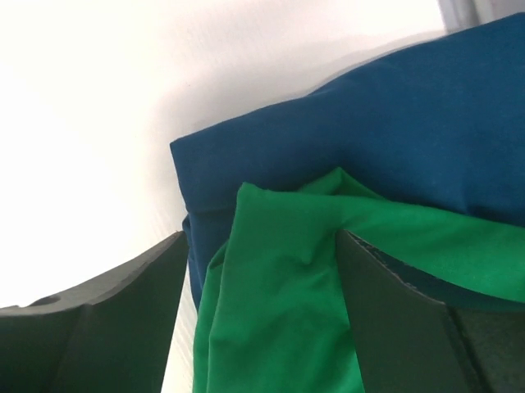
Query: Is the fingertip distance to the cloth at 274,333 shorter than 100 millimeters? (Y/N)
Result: Y
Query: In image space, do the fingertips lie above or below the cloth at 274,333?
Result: above
